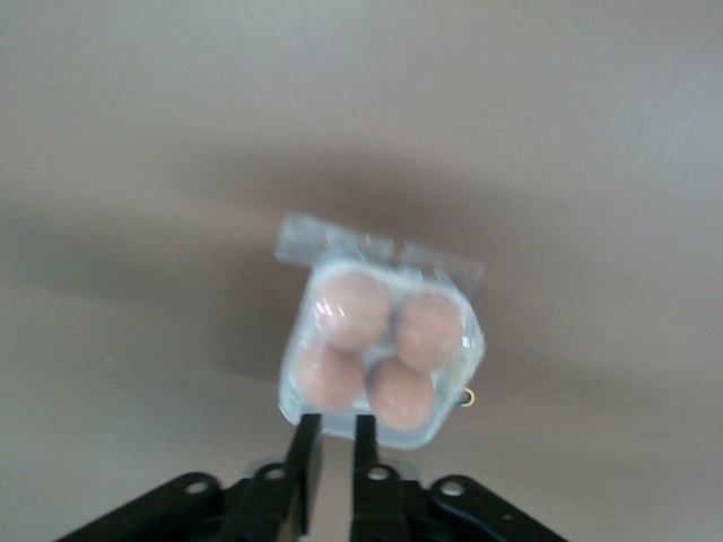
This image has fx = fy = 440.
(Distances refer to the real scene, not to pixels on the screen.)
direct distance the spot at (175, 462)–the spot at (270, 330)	144 mm.
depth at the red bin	No red bin visible.
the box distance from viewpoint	265 mm.
